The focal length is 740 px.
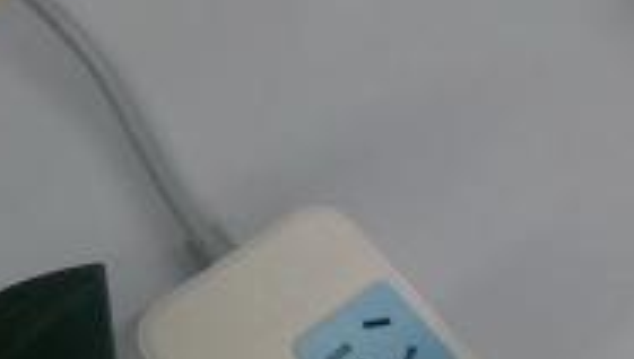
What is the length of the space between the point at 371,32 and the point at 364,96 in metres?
0.033

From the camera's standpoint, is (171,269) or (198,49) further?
(198,49)

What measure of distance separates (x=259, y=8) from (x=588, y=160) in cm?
14.3

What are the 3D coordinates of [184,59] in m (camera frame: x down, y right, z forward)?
(-0.045, -0.049, 0.292)

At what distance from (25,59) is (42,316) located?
236 millimetres

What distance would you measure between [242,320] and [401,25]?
0.498 feet

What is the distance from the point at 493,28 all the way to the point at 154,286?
169 mm

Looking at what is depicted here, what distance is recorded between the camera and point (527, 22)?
0.306 m

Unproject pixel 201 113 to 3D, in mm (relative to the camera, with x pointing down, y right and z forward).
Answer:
(-24, -41, 279)

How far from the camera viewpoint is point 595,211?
10.16 inches

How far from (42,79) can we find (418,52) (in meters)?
0.141

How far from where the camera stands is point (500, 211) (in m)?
0.258

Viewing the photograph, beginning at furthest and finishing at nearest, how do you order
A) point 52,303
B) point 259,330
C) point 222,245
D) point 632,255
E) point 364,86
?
point 364,86 > point 632,255 > point 222,245 > point 259,330 > point 52,303

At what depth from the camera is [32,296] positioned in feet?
0.265

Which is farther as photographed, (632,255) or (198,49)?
(198,49)

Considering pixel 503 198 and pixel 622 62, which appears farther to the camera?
pixel 622 62

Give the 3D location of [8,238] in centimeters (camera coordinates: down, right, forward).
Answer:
(2.0, -9.9, 25.1)

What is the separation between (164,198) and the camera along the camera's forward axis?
246 millimetres

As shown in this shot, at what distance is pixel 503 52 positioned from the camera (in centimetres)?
29.7

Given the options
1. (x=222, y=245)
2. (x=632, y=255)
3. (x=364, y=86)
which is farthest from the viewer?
(x=364, y=86)

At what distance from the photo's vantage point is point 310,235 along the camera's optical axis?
21.9 cm

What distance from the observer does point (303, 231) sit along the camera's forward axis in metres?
0.219

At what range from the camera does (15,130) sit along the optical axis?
27.4 cm
